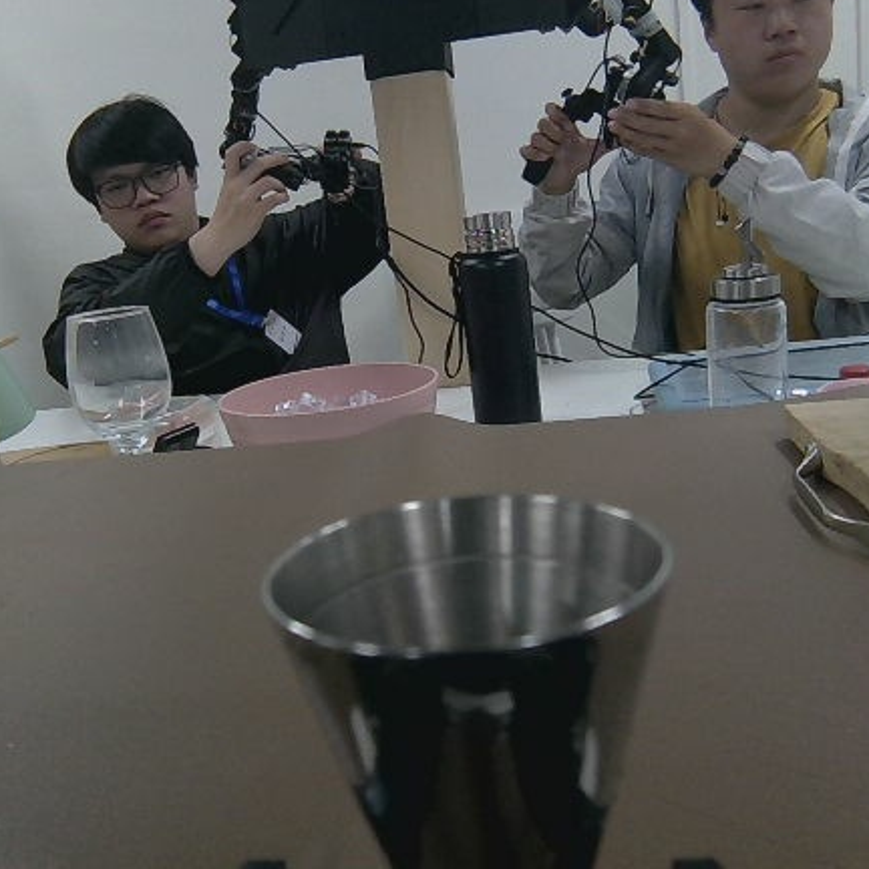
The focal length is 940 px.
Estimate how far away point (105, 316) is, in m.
0.718
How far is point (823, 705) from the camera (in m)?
0.268
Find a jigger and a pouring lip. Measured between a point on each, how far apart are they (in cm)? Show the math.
Jigger: pixel (411, 598), depth ~ 12.8 cm
Pouring lip: pixel (294, 626), depth ~ 9.7 cm
Offset in the image plane ~ 1.3 cm
Depth offset = 12.8 - 9.7 = 3.1 cm
Distance = sqrt(offset in the image plane**2 + depth offset**2) = sqrt(1.3**2 + 3.1**2) = 3.4 cm
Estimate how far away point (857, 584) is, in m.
0.337
